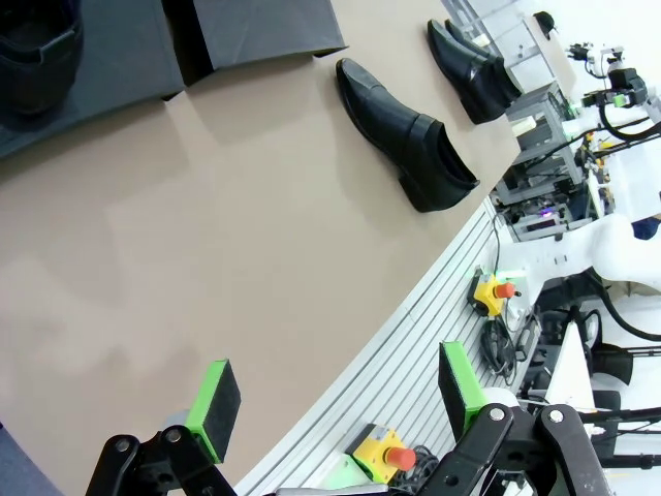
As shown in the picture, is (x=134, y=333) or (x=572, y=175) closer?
(x=134, y=333)

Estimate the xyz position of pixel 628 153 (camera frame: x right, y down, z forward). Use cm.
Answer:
(224.5, -76.0, 214.2)

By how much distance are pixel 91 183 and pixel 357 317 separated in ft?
1.112

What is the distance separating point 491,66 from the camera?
703 mm

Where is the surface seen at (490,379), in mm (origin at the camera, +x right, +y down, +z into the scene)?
(414, 329, 889)

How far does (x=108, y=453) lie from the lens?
0.270 feet

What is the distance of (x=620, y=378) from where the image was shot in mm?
1991

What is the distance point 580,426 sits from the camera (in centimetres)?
7.9

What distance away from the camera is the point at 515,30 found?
285.2 centimetres

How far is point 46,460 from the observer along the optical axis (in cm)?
21.9

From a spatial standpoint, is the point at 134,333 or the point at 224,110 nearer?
the point at 134,333

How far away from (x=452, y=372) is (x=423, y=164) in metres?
0.431

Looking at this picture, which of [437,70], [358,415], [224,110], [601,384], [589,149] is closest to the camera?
[224,110]

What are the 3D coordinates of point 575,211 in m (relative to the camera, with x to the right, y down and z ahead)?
(1.761, -0.307, 2.311)

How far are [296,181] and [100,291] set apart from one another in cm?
25.4

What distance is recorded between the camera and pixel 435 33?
0.716 metres

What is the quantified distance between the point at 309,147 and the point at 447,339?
0.553 metres

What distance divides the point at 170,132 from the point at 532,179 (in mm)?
2763

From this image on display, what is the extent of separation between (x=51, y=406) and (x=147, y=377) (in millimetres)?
96

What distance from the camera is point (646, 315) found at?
220.3 cm

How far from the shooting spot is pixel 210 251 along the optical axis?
360 millimetres

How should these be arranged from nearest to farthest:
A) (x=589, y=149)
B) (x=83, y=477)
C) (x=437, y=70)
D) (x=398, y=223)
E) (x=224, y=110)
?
(x=83, y=477) → (x=224, y=110) → (x=398, y=223) → (x=437, y=70) → (x=589, y=149)

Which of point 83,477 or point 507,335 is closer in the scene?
point 83,477
